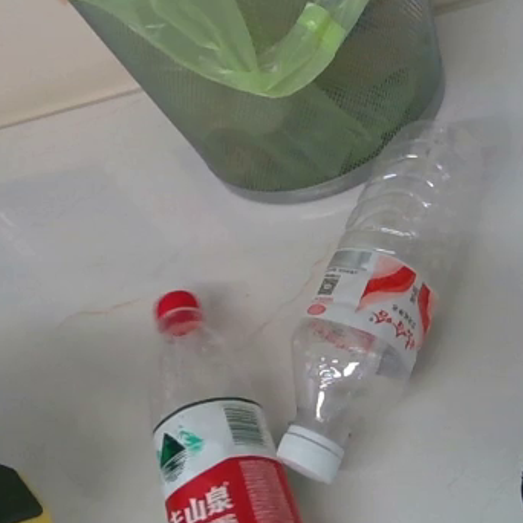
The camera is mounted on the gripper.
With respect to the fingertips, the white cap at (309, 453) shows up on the right side of the frame.
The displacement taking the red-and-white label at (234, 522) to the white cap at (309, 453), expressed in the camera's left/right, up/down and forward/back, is 3.8 centimeters right, 2.6 centimeters up and 1.9 centimeters forward.
